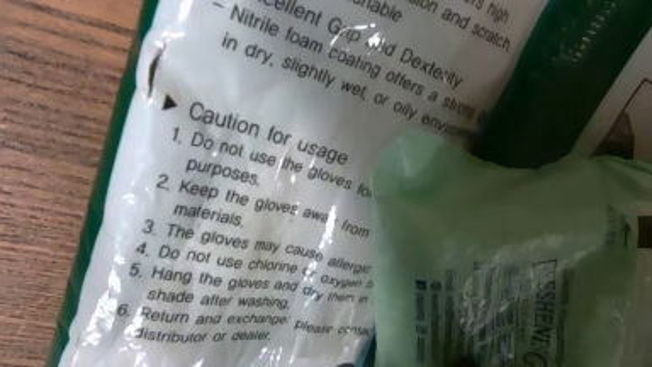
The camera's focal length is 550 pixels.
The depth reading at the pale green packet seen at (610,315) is 3.2in.
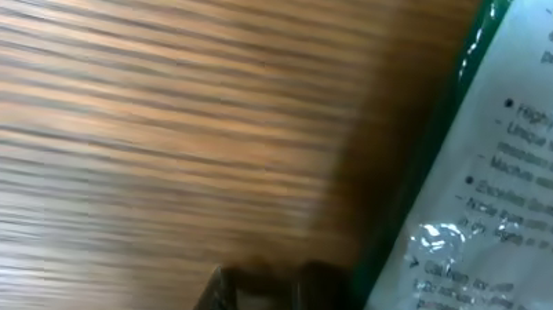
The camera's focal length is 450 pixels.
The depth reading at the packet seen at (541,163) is 3.9in.
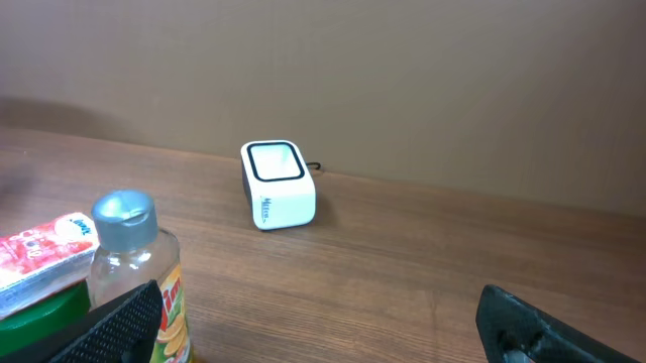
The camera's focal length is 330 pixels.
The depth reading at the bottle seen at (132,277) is 7.3in.
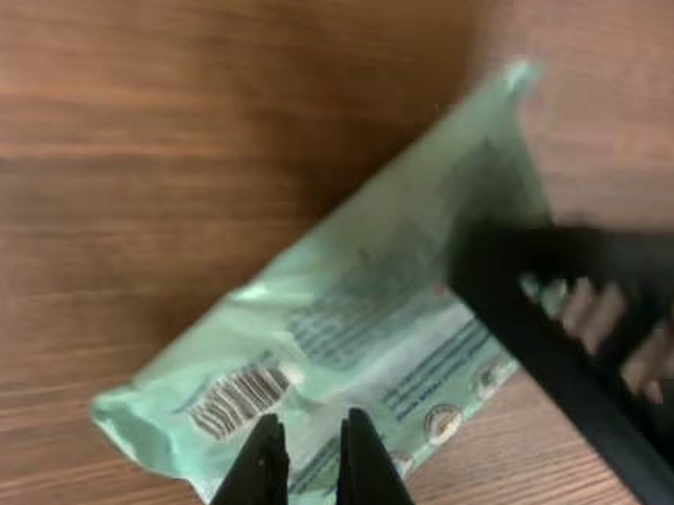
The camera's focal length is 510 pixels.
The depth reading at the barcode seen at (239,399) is 4.7in.
